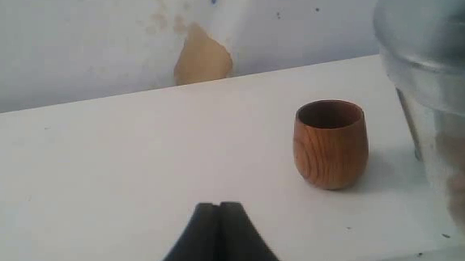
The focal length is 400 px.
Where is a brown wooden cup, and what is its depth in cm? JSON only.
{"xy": [330, 145], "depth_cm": 37.8}
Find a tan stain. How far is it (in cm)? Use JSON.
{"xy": [202, 56], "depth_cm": 74.7}
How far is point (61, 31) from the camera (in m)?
0.709
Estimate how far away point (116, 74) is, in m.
0.754
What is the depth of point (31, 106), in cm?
77.2
